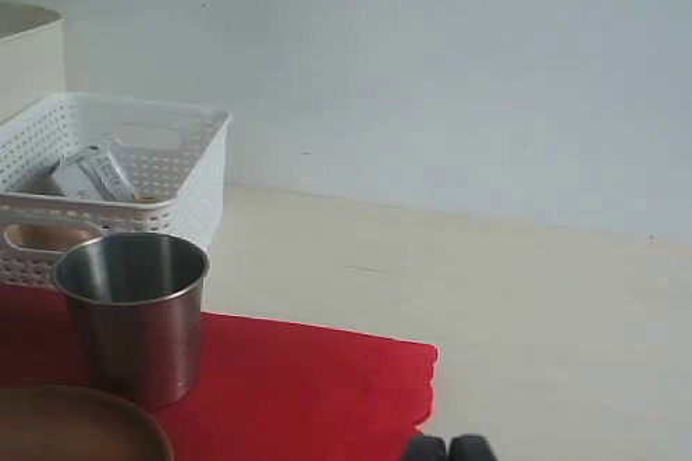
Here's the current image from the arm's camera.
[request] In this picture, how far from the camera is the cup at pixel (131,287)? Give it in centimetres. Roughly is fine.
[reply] 41 centimetres.
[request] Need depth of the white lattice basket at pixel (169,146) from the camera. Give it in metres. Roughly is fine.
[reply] 0.61 metres.
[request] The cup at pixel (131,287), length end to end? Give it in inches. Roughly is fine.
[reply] 4 inches.
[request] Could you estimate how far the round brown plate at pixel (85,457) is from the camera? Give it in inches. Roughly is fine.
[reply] 14 inches.
